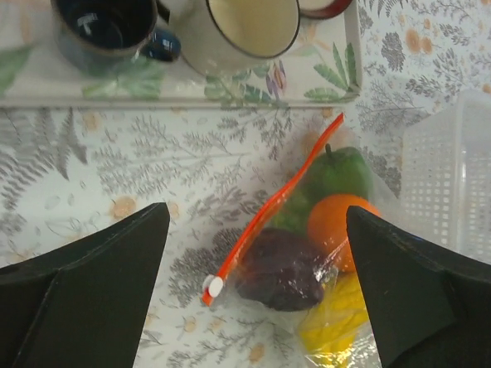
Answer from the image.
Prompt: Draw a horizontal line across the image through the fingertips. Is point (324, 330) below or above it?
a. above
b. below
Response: b

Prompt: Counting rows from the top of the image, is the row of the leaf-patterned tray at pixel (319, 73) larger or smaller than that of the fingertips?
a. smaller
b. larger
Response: a

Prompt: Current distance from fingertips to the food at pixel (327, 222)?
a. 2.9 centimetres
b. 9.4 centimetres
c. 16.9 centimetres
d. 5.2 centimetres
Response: c

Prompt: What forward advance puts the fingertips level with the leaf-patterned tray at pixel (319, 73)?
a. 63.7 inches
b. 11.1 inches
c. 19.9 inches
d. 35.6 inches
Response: b

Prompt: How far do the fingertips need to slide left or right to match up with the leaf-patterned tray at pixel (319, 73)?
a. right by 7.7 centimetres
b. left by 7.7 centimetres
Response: a

